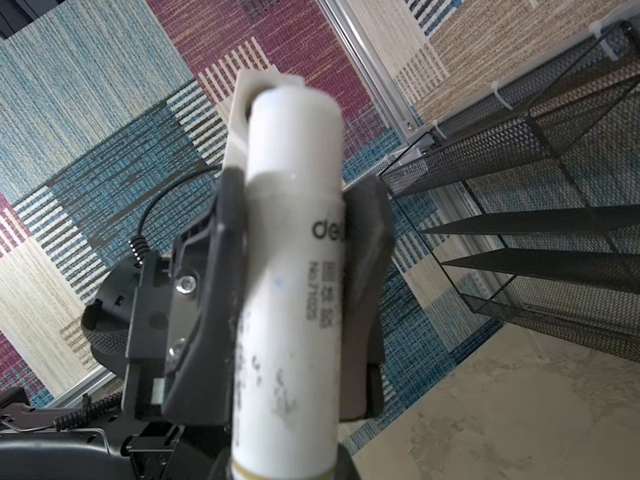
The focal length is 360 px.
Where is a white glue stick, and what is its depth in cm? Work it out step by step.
Position in the image: (292, 310)
Edges: (239, 322), (341, 326)
Apparent span = √((341 − 239)² + (326 − 322)²) = 102 px
Real span ≈ 2.2 cm
Distance = focal length × real span ÷ apparent span = 360 × 2.2 ÷ 102 = 7.8 cm
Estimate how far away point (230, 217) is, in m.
0.067
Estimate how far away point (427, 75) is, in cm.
60.0
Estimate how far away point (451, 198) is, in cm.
71.2
